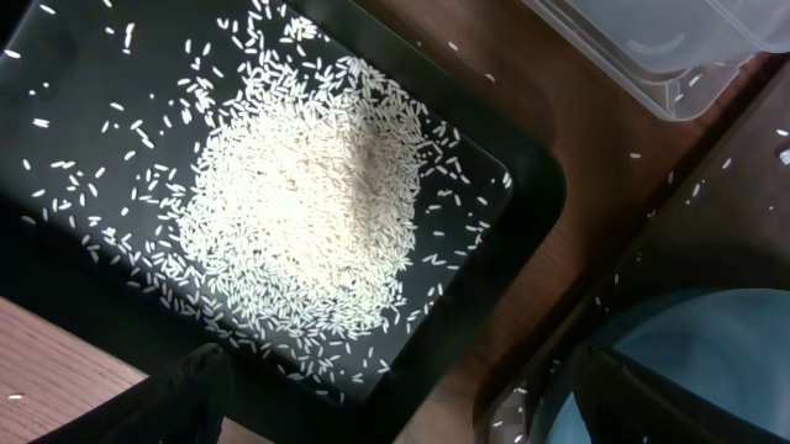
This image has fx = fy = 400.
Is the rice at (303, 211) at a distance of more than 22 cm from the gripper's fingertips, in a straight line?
no
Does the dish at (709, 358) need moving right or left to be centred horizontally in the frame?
left
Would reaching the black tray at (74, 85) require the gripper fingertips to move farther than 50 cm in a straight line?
no
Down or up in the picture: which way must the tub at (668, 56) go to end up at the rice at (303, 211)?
down
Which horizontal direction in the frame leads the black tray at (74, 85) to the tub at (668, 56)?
right
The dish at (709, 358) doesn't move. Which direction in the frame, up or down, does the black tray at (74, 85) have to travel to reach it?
down
